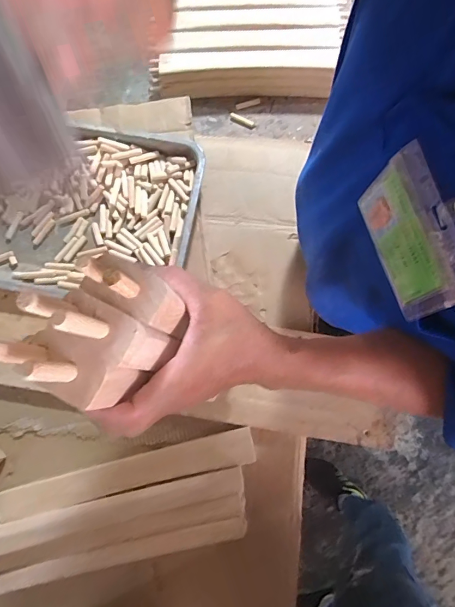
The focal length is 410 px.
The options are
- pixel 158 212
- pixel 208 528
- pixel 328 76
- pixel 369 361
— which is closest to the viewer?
pixel 369 361

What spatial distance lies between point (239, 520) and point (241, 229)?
436 mm

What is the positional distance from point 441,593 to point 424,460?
1.246 ft

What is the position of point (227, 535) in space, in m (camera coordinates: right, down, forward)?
(0.002, 0.311, 0.574)

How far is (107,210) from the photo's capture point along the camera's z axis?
697 millimetres

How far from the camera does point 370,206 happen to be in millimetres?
296

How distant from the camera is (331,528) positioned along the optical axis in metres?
1.32

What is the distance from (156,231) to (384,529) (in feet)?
2.68

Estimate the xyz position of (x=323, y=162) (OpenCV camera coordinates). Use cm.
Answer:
(10.0, -14.5, 41.2)

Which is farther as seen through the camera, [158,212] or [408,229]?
[158,212]

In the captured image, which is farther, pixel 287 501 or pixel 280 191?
pixel 280 191

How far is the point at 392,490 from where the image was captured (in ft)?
4.31

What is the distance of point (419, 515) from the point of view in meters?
1.29

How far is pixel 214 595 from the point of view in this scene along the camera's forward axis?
0.60 meters

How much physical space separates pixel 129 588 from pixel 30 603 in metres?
0.14

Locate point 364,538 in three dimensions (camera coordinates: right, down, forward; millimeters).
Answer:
(297, 505, 892)

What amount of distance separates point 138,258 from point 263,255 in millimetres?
205

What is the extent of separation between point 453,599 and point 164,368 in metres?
1.47

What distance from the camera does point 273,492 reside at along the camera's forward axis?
1.999 feet

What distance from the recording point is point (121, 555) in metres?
0.58

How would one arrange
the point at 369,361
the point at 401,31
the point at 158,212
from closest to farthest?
the point at 401,31
the point at 369,361
the point at 158,212

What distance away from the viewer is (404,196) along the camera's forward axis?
10.06 inches
